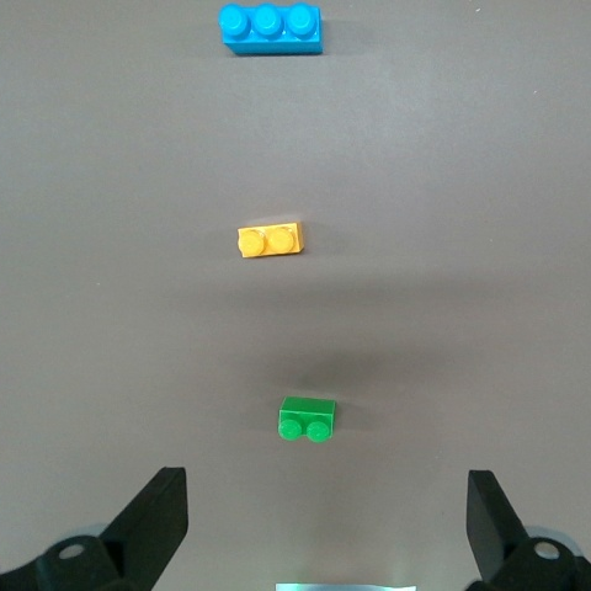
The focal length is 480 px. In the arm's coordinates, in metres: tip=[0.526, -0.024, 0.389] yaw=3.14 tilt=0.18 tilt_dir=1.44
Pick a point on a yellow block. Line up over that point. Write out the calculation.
Yellow block: at (283, 239)
Spot straight below the gripper: (358, 262)
Offset right in the picture ≈ -0.078 m
Offset up in the picture ≈ 0.033 m
Picture right, in the arm's axes = (cos(yaw), sin(yaw)) = (cos(3.14), sin(3.14)) = (-1.000, 0.002)
Picture up, in the arm's axes = (-sin(yaw), cos(yaw)) = (-0.002, -1.000)
Move = offset right × picture right + offset up × picture up = -0.078 × (-1.000, 0.002) + 0.033 × (-0.002, -1.000) = (0.078, -0.033) m
Goal = tip + move = (0.526, -0.024) + (0.078, -0.033) = (0.604, -0.057) m
Distance to move = √(0.078² + (-0.033)²) = 0.085 m
Lined up before the move (within 0.02 m)? 0.085 ≥ 0.02, so no
